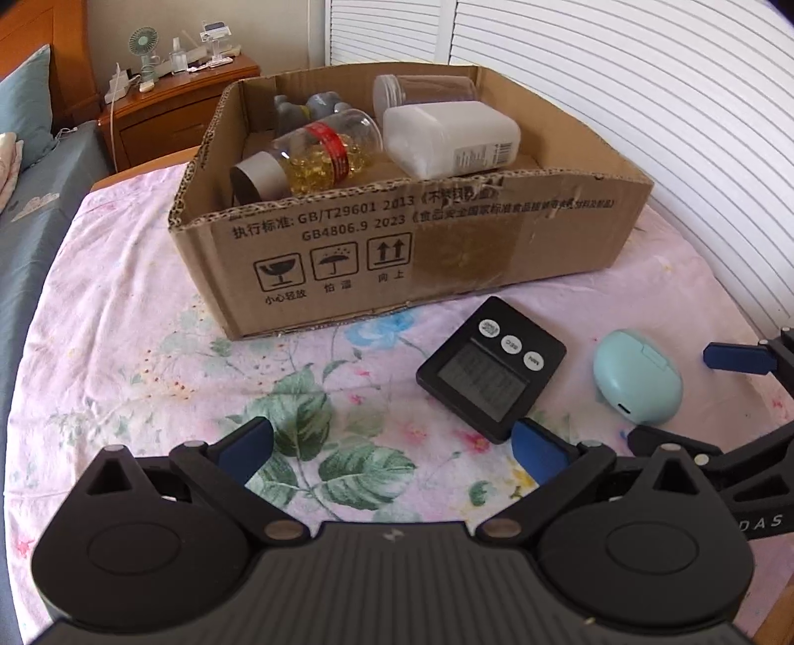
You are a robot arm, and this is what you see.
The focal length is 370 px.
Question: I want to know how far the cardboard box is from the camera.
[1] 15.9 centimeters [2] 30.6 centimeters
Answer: [1] 15.9 centimeters

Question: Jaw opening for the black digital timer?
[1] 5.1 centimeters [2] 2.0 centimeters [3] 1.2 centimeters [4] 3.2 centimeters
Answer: [1] 5.1 centimeters

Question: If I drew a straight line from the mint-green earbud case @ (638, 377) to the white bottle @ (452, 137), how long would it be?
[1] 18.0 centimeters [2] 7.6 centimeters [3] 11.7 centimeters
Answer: [1] 18.0 centimeters

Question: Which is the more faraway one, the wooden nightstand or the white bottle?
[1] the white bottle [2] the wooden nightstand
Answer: [2] the wooden nightstand

